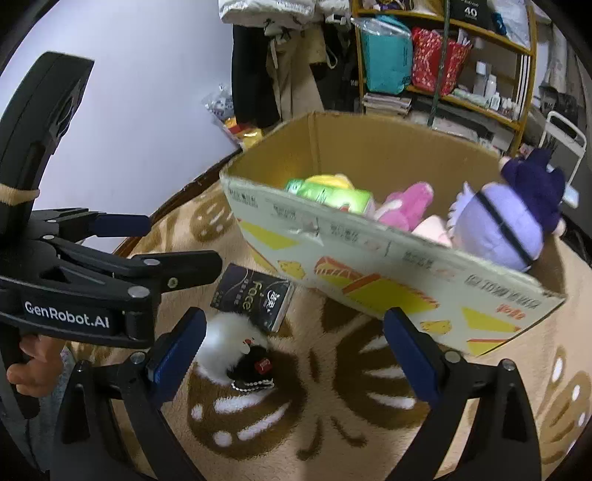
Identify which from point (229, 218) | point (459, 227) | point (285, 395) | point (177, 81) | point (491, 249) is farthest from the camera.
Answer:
point (177, 81)

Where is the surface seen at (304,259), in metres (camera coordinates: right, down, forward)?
(0.007, 0.010, 0.167)

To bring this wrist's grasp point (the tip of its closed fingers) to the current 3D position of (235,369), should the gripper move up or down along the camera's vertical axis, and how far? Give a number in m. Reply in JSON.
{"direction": "down", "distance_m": 0.051}

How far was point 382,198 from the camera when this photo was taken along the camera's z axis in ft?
0.83

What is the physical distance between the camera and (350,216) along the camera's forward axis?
0.352 feet

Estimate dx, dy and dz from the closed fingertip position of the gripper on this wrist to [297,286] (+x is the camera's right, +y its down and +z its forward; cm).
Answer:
(0.1, 0.2, 8.3)

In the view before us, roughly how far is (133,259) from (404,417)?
21.1 cm

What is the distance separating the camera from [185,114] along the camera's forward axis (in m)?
0.83

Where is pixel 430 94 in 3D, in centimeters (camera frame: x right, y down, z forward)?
(50.1, -55.8, 59.6)

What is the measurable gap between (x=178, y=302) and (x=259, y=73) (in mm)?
861

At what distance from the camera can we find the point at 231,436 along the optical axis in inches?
5.51

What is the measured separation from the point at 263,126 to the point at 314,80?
0.30 m

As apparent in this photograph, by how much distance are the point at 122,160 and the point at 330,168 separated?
941mm

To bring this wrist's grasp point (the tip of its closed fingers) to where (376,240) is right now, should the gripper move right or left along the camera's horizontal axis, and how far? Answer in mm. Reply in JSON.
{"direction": "right", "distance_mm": 40}

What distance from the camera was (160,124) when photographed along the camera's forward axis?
768mm

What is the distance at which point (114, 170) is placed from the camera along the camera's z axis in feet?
2.32

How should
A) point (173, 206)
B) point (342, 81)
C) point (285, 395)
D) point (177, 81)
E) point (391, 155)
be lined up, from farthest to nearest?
point (173, 206)
point (342, 81)
point (177, 81)
point (391, 155)
point (285, 395)

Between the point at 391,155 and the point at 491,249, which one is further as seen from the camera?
the point at 391,155

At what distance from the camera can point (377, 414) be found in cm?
13.7

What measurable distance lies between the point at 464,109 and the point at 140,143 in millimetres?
1336

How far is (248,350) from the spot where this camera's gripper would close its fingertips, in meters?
0.06

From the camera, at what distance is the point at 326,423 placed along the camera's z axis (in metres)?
0.14

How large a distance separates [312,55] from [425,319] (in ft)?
3.23

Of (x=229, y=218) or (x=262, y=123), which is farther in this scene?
(x=262, y=123)

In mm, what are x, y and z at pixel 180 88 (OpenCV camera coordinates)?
(-503, -693, 737)

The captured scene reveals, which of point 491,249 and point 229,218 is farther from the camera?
point 229,218

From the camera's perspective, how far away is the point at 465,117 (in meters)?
0.61
